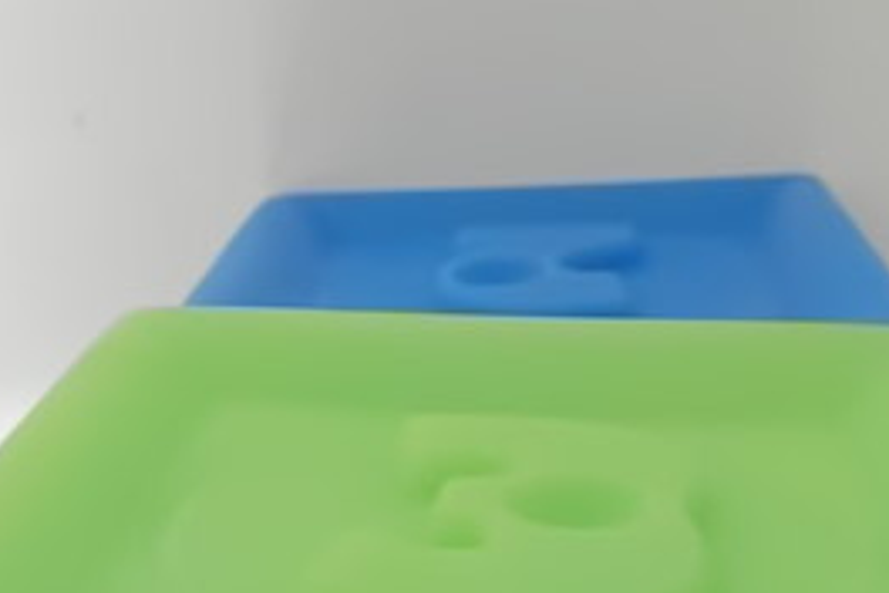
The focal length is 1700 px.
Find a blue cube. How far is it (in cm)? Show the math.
Pixel: (675, 247)
Opposite edges: (235, 236), (875, 251)
Size in the image = √((875 - 235)² + (251 - 236)²) = 640 px
Actual size ≈ 5.4 cm
Distance from the camera = focal length · actual size / size in the image = 1700 · 5.4 / 640 = 14.3 cm
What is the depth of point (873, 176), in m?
0.160
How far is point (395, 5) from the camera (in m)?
0.156
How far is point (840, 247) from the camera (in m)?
0.141
